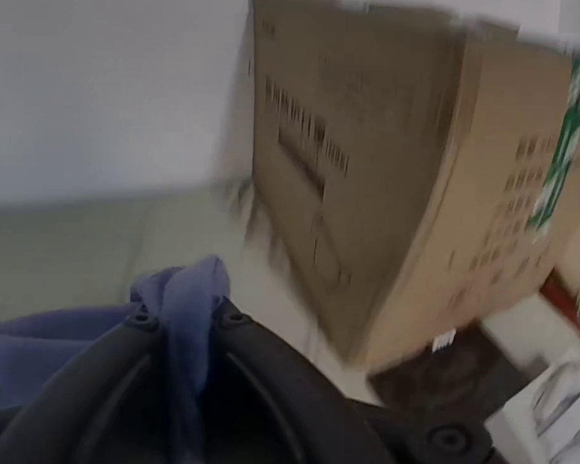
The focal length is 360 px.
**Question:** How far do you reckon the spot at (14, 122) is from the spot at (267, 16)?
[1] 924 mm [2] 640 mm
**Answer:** [2] 640 mm

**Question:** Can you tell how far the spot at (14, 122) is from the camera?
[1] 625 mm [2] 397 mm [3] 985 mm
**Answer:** [1] 625 mm

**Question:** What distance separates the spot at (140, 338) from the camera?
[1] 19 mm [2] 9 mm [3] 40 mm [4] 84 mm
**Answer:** [4] 84 mm

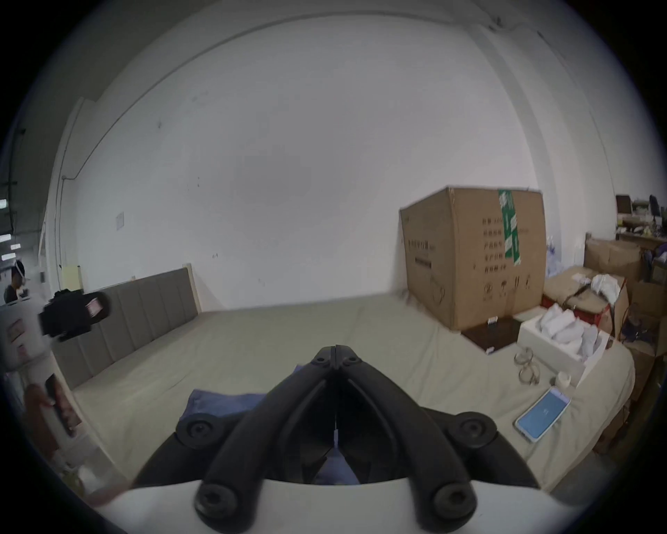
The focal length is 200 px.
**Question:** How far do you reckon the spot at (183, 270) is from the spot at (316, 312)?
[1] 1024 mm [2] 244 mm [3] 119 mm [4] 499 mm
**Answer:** [1] 1024 mm

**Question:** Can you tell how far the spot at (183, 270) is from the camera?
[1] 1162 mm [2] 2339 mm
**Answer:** [1] 1162 mm

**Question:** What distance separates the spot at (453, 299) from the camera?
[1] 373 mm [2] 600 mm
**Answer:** [2] 600 mm

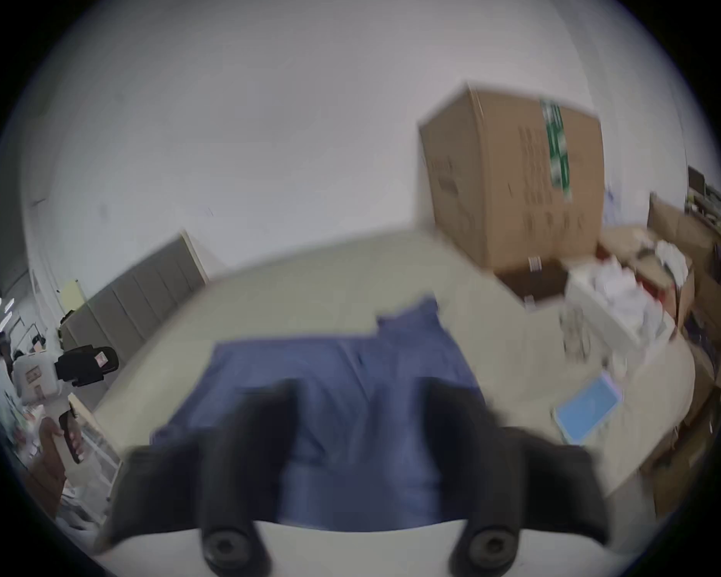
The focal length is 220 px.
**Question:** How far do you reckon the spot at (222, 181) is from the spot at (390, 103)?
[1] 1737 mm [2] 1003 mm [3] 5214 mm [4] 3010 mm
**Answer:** [2] 1003 mm

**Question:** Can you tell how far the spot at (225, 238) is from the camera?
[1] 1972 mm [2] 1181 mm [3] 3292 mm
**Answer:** [2] 1181 mm

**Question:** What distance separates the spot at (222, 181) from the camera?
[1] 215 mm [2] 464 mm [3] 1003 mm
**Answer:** [3] 1003 mm

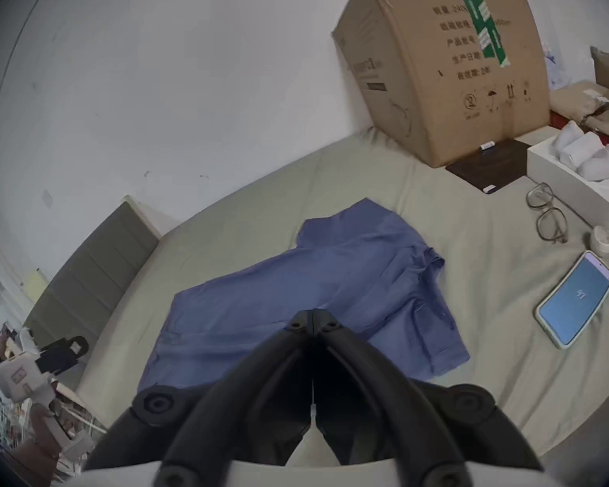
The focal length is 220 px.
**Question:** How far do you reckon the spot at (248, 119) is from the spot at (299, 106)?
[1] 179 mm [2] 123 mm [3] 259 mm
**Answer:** [3] 259 mm

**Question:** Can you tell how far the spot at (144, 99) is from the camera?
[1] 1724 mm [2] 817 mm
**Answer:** [2] 817 mm

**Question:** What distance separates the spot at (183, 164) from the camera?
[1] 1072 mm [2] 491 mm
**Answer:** [1] 1072 mm

